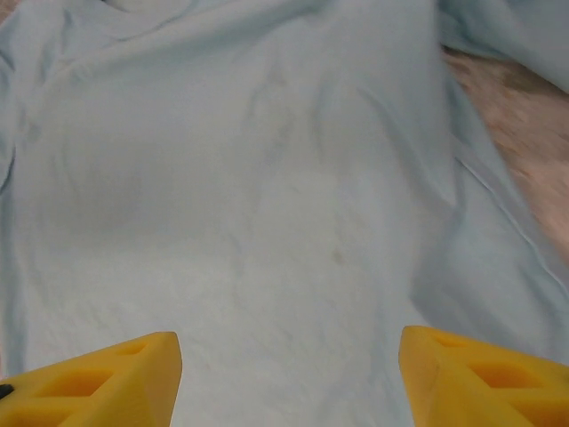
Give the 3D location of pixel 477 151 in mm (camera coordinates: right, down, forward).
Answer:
(101, -33, 181)

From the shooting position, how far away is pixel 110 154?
11.99 inches

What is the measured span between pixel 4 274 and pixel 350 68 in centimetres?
39.3

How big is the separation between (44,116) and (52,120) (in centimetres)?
1.7

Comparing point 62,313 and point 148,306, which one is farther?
point 62,313

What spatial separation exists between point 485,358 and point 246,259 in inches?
6.92

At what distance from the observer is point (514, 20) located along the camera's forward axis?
0.179 meters

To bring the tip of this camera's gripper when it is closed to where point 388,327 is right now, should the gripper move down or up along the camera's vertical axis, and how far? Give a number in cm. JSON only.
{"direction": "down", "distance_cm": 2.7}

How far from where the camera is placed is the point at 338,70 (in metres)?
0.219

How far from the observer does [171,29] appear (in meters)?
0.288

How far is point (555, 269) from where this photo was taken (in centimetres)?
16.2

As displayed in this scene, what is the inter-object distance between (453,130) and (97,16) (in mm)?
343

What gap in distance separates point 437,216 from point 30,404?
181 mm

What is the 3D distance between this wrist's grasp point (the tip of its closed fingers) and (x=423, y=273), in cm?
11.8

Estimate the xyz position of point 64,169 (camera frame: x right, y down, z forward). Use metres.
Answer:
(-0.213, -0.043, 0.331)

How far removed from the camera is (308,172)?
8.69 inches

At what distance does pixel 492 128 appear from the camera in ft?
0.586

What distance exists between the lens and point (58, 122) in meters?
0.344

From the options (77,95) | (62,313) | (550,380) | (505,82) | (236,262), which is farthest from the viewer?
(77,95)

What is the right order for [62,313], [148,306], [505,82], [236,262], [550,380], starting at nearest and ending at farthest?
1. [550,380]
2. [505,82]
3. [236,262]
4. [148,306]
5. [62,313]

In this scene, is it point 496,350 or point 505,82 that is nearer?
point 496,350

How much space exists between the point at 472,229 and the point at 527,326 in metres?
0.051

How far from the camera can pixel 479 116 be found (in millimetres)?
182

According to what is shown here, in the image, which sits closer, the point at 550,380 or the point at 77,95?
the point at 550,380

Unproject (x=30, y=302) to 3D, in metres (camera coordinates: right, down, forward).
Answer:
(-0.247, 0.085, 0.333)

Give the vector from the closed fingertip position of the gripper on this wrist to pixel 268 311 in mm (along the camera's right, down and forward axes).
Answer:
(-12, 27, 129)

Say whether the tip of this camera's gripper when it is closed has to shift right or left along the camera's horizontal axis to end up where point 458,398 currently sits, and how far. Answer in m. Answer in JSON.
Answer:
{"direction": "right", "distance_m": 0.031}
